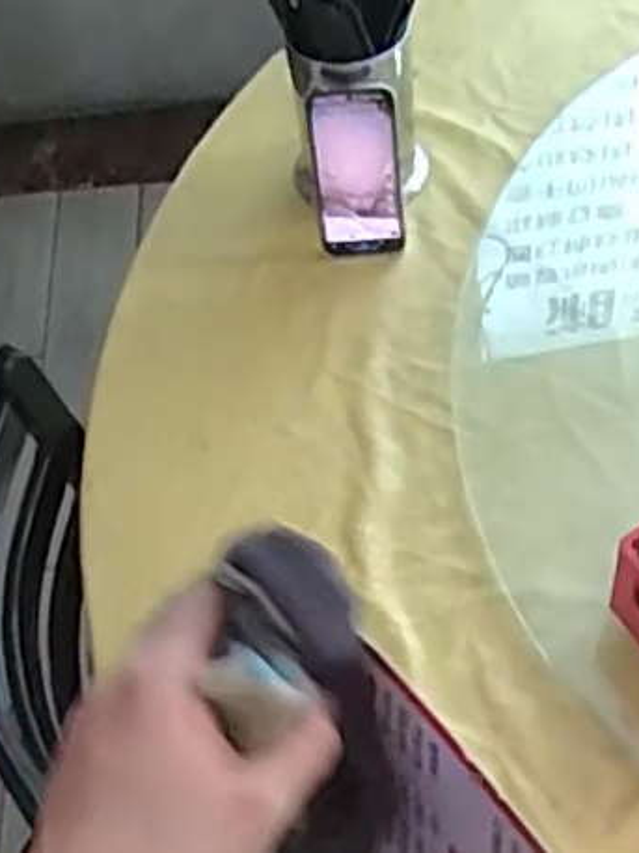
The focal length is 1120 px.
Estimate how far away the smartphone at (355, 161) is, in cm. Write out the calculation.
Edges: (348, 89), (363, 254)
True size across the view ≈ 14.4 cm
Size in the image = sqrt((363 - 348)^2 + (254 - 89)^2) = 166 px
Depth = focal length * true size / size in the image = 1120 * 14.4 / 166 = 97.2 cm
